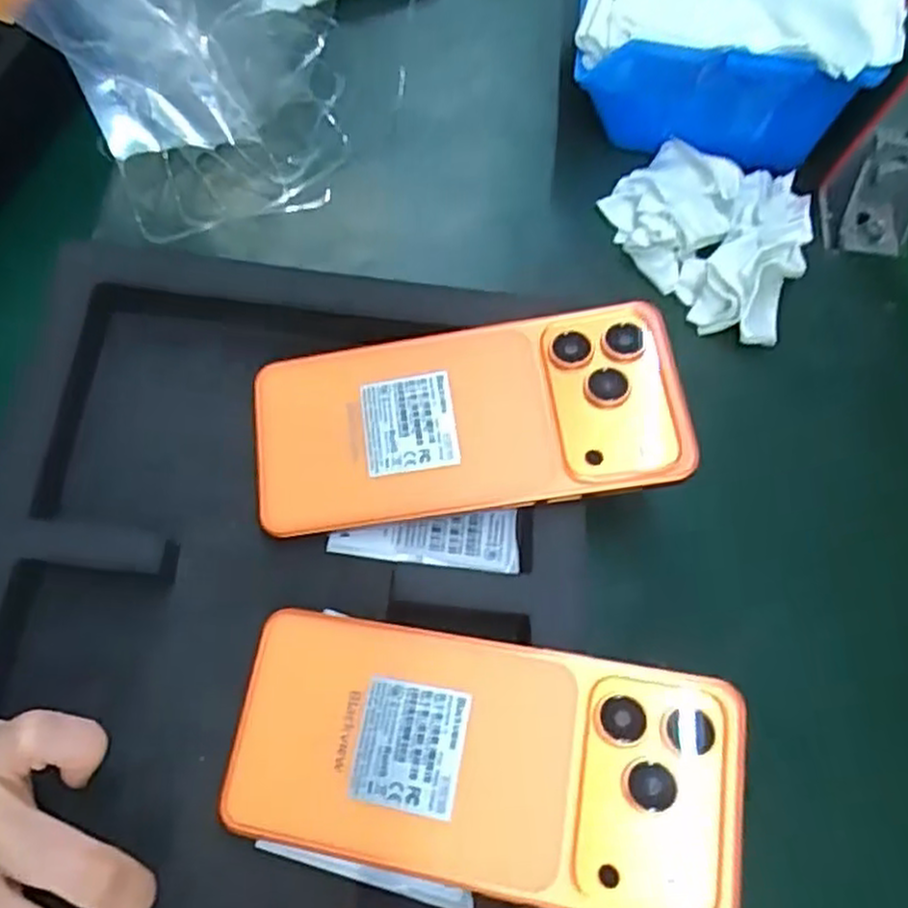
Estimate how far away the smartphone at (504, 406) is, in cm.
28.6
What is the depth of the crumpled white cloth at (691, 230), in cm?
34.9
